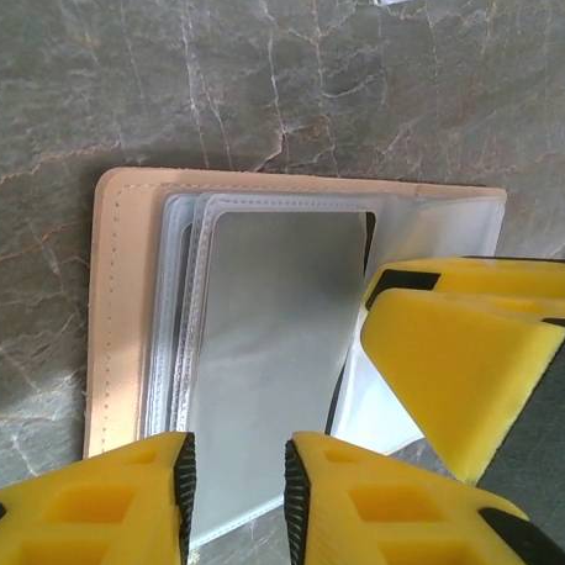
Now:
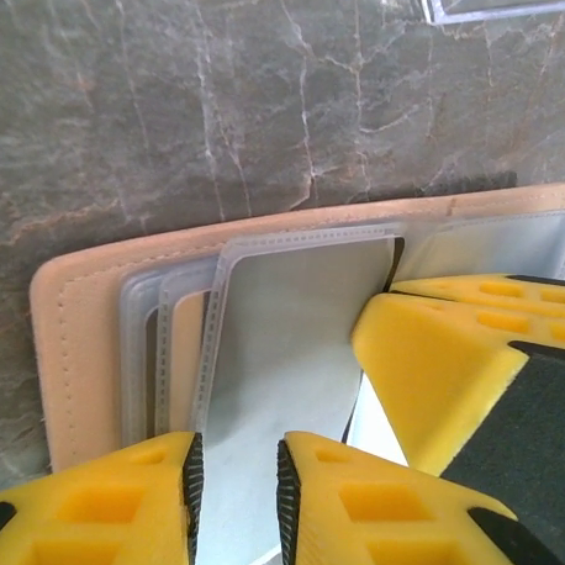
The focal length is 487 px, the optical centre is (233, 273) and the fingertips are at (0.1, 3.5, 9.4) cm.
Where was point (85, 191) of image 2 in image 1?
[92, 133]
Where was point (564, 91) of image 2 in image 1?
[504, 71]
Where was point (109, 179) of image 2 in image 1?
[111, 123]
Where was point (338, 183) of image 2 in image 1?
[306, 140]
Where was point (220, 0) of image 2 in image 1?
out of view
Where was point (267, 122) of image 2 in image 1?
[241, 83]
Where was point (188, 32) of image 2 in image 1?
[173, 3]
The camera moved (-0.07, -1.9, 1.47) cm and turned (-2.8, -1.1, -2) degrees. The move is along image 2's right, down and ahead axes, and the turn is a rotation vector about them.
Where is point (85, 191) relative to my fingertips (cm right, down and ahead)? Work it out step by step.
Match in image 1: (92, 133)
Lens distortion: small
With the camera's turn undone = (92, 133) rotated by (2.8, 1.1, 2) degrees = (105, 103)
Disparity in y = 103 - 191 = -88 px
Pixels from centre = 103 - 273 = -170 px
Depth = (focal length · move down - pixels from centre · move ahead) / disparity = (487 · (-1.9) - (-170) · 1.47) / (-88) = (-925.3 - (-249.9)) / (-88) = -675.4 / (-88) = 7.7 cm
Right of the camera = (x - centre x) · depth / focal length = (85 - 233) · 7.7 / 487 = -2.3 cm
Down from the camera = (y - centre y) · depth / focal length = (191 - 273) · 7.7 / 487 = -1.3 cm
From the fingertips = (right, down, depth) - fingertips = (-2.3, -1.3, 7.7) - (0.1, 3.5, 9.4) = (-2.4, -4.8, -1.7) cm
Between the fingers? no
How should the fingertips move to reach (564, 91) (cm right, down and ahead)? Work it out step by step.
Match in image 1: (504, 71)
Lens distortion: small
With the camera's turn undone = (504, 71) rotated by (2.8, 1.1, 2) degrees = (530, 50)
Disparity in y = 50 - 91 = -41 px
Pixels from centre = 50 - 273 = -223 px
Depth = (focal length · move down - pixels from centre · move ahead) / disparity = (487 · (-1.9) - (-223) · 1.47) / (-41) = (-925.3 - (-327.81)) / (-41) = -597.49 / (-41) = 14.6 cm
Right of the camera ≈ 10.1 cm
Down from the camera ≈ -5.5 cm
From the fingertips = (right, down, depth) - fingertips = (10.1, -5.5, 14.6) - (0.1, 3.5, 9.4) = (10.0, -9.0, 5.2) cm
Between the fingers? no
